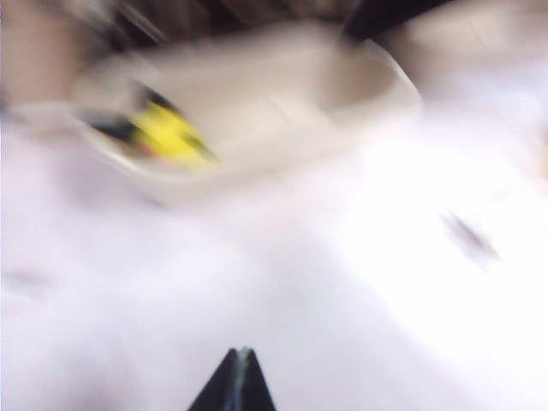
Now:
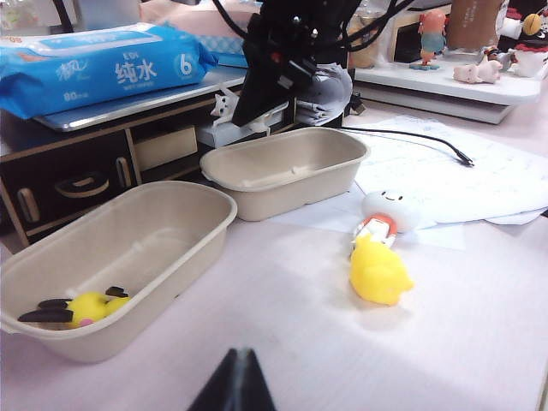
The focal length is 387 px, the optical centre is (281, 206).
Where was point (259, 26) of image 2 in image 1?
moved
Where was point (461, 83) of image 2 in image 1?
out of view
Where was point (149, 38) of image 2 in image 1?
out of view
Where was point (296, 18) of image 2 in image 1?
moved
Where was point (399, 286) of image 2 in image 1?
out of view
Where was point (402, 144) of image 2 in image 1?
out of view
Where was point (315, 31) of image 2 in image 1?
moved
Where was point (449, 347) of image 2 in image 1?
out of view
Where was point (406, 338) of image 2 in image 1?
out of view
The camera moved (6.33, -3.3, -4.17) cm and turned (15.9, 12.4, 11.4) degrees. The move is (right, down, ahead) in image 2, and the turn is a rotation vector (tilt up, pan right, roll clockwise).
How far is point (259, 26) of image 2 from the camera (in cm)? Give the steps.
In image 1: it moved, so can't triangulate
Estimated depth ~ 28.3 cm
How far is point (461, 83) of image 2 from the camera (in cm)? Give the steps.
In image 1: out of view, so can't triangulate
Estimated depth ~ 64.4 cm
